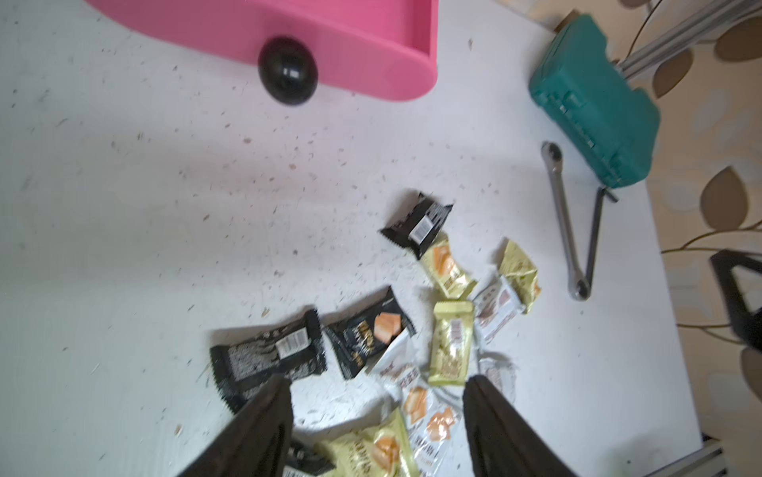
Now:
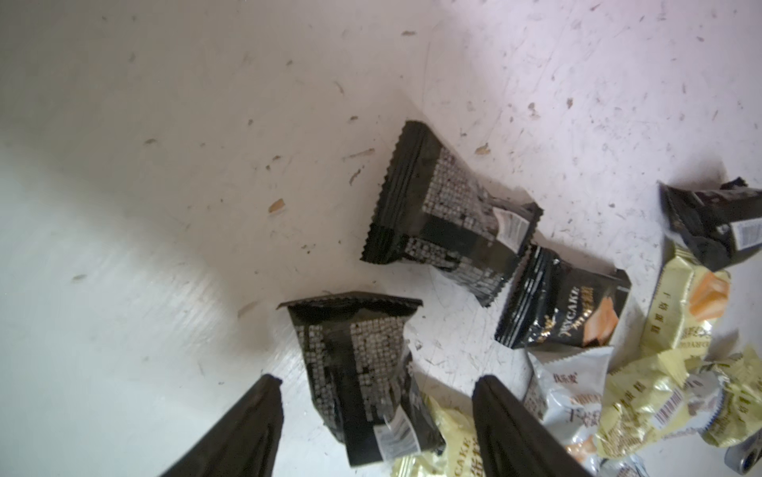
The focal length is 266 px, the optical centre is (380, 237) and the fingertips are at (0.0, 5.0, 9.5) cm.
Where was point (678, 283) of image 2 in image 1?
[425, 265]
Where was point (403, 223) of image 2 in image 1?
[233, 391]
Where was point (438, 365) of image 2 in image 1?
[322, 420]
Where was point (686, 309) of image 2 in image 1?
[437, 275]
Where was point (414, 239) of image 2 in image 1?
[243, 393]
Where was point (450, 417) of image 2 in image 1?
[337, 442]
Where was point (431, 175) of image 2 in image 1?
[230, 364]
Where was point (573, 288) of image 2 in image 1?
[353, 330]
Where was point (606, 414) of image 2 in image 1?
[436, 360]
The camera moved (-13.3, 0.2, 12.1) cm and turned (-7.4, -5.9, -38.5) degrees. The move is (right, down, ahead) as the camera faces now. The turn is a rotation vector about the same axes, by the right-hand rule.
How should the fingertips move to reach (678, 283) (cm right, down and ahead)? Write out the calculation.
Same point in image 1: (425, 265)
Lens distortion: small
Corrected for the turn = (425, 265) rotated by (7.4, 5.9, 38.5) degrees = (435, 264)
Shift in x = 435 − 678 = -243 px
Pixels from centre = 435 − 380 = 55 px
Depth = (focal length × move right − pixels from centre × move ahead) / shift = (266 × (-13.3) − 55 × 12.1) / (-243) = (-3537.8 − 665.5) / (-243) = -4203.3 / (-243) = 17.3 cm
Right of the camera ≈ 19.5 cm
Down from the camera ≈ 2.8 cm
From the fingertips = (right, down, depth) − fingertips = (19.5, 2.8, 17.3) − (0.0, 5.0, 9.5) = (19.5, -2.2, 7.8) cm
Would the fingertips close on that exact spot? no
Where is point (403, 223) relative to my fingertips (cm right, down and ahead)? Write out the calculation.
Same point in image 1: (233, 391)
Lens distortion: small
Corrected for the turn = (233, 391) rotated by (7.4, 5.9, 38.5) degrees = (224, 241)
Shift in x = 224 − 403 = -179 px
Pixels from centre = 224 − 380 = -156 px
Depth = (focal length × move right − pixels from centre × move ahead) / shift = (266 × (-13.3) − (-156) × 12.1) / (-179) = (-3537.8 − (-1887.6)) / (-179) = -1650.2 / (-179) = 9.2 cm
Right of the camera = (x − centre x) × depth / focal length = (403 − 380) × 9.2 / 266 = 0.8 cm
Down from the camera = (y − centre y) × depth / focal length = (223 − 237) × 9.2 / 266 = -0.5 cm
From the fingertips = (right, down, depth) − fingertips = (0.8, -0.5, 9.2) − (0.0, 5.0, 9.5) = (0.8, -5.5, -0.3) cm
Would the fingertips close on that exact spot? no
